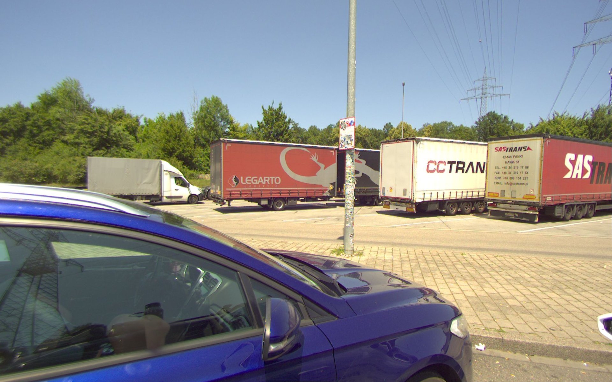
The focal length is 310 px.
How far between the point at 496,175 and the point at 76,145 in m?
41.9

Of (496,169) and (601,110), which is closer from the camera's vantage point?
(496,169)

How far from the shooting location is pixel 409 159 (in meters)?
15.8

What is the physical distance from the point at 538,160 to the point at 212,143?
54.7 feet

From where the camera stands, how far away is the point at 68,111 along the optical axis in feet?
134

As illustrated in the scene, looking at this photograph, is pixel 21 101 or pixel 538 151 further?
pixel 21 101

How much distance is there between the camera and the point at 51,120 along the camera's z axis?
147 feet

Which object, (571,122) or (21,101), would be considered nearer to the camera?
(571,122)

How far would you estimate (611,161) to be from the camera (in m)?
18.6

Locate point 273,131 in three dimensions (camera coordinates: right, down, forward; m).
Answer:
(-4.84, -8.39, 44.15)

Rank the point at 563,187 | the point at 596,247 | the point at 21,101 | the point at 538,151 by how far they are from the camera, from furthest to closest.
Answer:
the point at 21,101 > the point at 563,187 > the point at 538,151 > the point at 596,247

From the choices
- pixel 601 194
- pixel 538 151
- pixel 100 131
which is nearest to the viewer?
pixel 538 151

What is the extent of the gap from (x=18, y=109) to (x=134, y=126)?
1276cm

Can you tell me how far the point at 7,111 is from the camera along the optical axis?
38.4m

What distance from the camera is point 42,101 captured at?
42.8 m

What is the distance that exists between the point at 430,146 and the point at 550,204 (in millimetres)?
6221

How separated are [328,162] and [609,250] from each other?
1470cm

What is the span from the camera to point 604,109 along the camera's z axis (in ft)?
121

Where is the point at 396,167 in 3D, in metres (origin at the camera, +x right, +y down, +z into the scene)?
(4.69, -1.34, 16.70)

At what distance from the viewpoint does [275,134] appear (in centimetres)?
4378

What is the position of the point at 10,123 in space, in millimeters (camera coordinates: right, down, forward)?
(-35255, -7994, 37175)

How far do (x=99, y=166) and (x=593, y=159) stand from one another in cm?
2932

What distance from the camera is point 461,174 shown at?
17.8m
